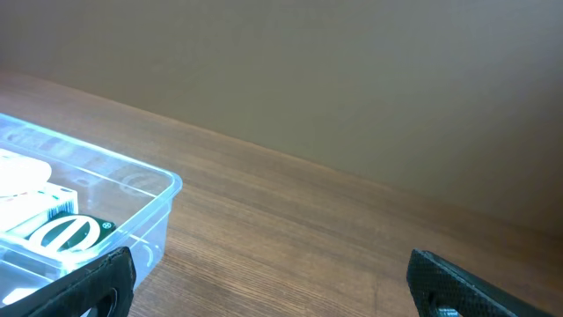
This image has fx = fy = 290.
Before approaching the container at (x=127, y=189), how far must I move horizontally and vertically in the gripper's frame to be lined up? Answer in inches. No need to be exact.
7 in to the left; 4 in down

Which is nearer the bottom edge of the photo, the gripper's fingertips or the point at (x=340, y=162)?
the gripper's fingertips

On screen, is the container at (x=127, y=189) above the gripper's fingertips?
yes

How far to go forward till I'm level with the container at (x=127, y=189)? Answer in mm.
approx. 206 mm

